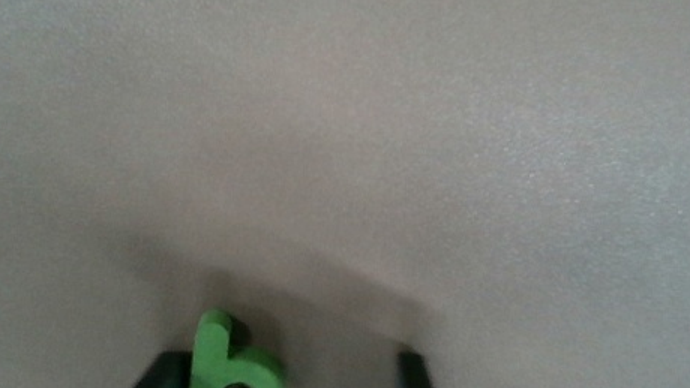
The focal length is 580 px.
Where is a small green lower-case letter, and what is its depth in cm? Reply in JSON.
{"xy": [237, 387], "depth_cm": 15.5}
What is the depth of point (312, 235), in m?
0.15
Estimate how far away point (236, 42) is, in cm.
13.7
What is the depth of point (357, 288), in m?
0.15
